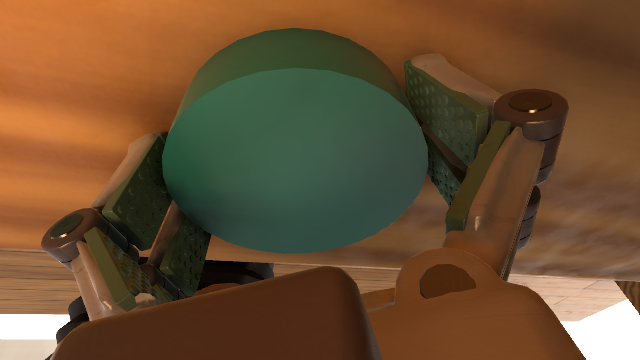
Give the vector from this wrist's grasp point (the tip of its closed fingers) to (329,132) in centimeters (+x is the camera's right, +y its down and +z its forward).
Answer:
(1.1, -0.4, -3.1)

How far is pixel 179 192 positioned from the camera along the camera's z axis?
0.396ft

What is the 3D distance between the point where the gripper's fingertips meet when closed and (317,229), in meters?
0.037

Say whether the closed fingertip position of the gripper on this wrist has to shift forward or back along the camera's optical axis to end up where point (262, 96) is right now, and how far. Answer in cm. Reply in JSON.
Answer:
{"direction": "back", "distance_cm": 4.2}

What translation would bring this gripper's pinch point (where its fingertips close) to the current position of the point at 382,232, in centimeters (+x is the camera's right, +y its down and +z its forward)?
(4.8, 4.6, 6.7)

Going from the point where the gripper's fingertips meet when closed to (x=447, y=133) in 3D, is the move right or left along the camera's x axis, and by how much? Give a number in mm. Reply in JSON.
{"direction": "right", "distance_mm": 49}

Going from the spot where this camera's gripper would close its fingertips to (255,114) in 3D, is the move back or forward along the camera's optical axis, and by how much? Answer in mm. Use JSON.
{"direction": "back", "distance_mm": 38}

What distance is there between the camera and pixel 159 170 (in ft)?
0.392

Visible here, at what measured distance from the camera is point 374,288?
205.1cm

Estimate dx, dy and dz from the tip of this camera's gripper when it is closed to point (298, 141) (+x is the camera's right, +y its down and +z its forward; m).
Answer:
(0.001, -0.001, -0.029)

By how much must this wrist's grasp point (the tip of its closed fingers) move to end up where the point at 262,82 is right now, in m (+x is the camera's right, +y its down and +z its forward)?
(-0.008, -0.016, -0.045)

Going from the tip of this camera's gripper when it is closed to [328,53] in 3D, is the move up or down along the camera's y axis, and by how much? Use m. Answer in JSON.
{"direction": "up", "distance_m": 0.027}

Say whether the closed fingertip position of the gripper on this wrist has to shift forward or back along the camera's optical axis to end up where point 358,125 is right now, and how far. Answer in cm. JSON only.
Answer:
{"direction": "back", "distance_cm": 3.2}

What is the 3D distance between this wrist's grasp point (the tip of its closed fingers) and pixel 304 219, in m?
0.030

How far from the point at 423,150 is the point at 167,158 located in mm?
90

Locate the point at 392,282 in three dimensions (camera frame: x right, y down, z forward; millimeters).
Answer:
(461, 652, 2004)

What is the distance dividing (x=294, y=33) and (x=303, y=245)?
0.313 ft

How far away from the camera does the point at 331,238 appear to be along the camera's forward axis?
152 millimetres

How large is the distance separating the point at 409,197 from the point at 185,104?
92 millimetres

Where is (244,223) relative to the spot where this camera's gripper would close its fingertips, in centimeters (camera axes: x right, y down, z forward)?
(-2.5, 3.1, 0.3)
